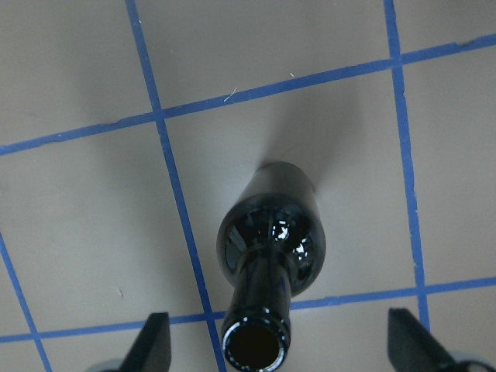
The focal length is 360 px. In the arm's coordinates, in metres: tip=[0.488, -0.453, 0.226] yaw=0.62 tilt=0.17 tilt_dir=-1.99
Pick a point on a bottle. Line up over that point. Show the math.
Bottle: at (271, 239)
Spot straight below the gripper: (276, 318)
Offset right in the picture ~ -0.007 m
Offset up in the picture ~ 0.019 m
Picture right, in the arm's axes = (cos(yaw), sin(yaw)) = (cos(0.62), sin(0.62)) = (0.814, 0.581)
Picture up, in the arm's axes = (-sin(yaw), cos(yaw)) = (-0.581, 0.814)
Move = offset right * picture right + offset up * picture up = -0.007 * (0.814, 0.581) + 0.019 * (-0.581, 0.814) = (-0.017, 0.011) m
Goal = tip + move = (0.488, -0.453) + (-0.017, 0.011) = (0.471, -0.442) m
Distance to move = sqrt((-0.017)**2 + 0.011**2) = 0.02025 m
Lined up already (within 0.02 m)? 0.02025 >= 0.02, so no
